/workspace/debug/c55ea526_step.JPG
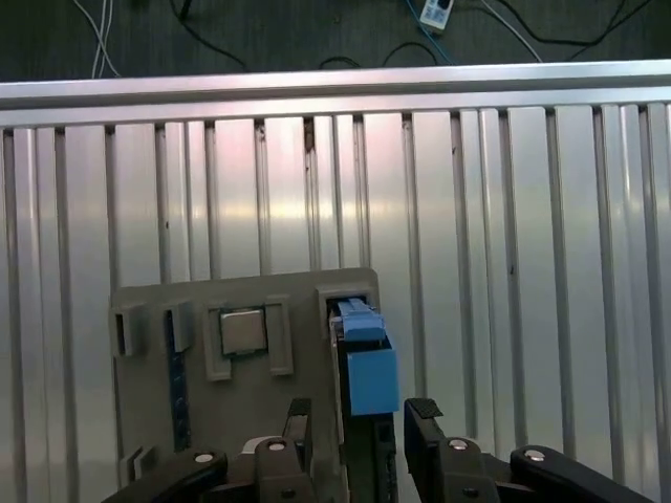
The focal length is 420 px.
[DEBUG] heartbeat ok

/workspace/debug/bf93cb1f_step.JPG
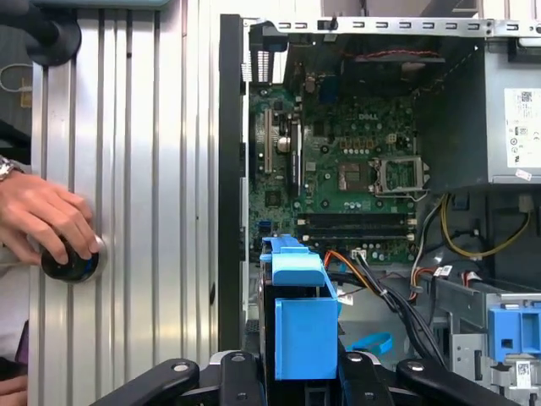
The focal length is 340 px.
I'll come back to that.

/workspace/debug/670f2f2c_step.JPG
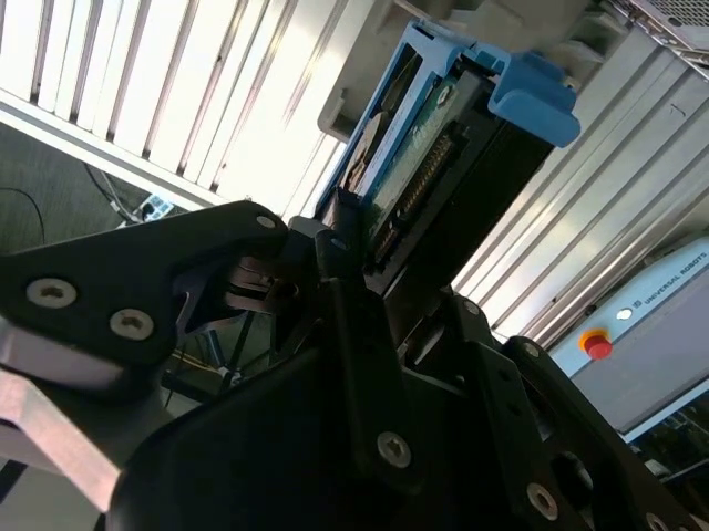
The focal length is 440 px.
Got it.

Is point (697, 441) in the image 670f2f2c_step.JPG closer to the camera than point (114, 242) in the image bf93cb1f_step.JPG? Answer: No
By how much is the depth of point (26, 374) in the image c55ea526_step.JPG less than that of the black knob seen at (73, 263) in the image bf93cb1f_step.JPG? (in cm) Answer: 9.4
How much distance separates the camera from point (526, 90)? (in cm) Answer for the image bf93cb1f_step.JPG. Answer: 32.5
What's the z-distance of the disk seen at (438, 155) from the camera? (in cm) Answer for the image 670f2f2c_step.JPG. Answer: 11.0
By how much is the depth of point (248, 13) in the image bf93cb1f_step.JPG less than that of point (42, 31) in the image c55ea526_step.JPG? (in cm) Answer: 68.7
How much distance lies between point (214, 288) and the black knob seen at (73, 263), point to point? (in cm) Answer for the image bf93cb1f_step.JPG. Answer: 18.3
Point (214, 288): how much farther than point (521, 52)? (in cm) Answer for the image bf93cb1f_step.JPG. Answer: 15.3
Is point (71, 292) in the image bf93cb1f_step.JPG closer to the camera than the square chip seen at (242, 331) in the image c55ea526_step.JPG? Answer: No
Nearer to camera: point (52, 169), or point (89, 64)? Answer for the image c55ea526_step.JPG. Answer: point (52, 169)
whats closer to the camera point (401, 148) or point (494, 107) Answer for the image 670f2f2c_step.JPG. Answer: point (494, 107)
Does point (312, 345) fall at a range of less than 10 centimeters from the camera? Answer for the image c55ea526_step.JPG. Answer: No
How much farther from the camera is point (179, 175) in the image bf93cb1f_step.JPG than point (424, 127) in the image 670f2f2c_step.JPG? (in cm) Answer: 35.1
